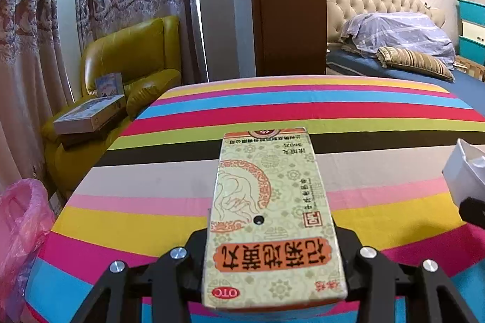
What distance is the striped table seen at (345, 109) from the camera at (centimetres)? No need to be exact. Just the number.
34
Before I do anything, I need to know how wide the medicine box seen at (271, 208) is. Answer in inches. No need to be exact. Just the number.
2
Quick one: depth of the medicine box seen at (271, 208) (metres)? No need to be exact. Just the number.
0.09
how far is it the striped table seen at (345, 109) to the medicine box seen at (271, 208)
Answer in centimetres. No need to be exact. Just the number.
30
